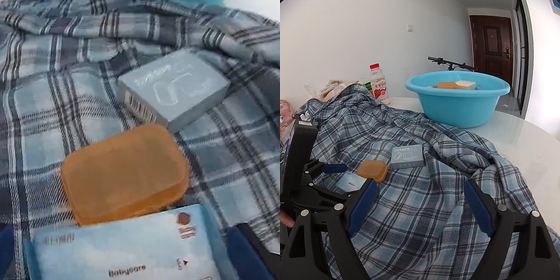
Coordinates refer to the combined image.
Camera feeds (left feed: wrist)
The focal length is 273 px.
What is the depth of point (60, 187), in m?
0.143
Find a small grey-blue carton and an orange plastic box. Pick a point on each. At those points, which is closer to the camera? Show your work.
Small grey-blue carton: at (175, 88), depth: about 16.4 cm
Orange plastic box: at (126, 172), depth: about 12.5 cm
Comparison: 12.5 < 16.4
Closer to the camera: orange plastic box
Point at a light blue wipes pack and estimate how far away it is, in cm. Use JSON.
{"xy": [122, 274], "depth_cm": 9.8}
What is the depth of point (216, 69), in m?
0.177
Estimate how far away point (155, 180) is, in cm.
12.3
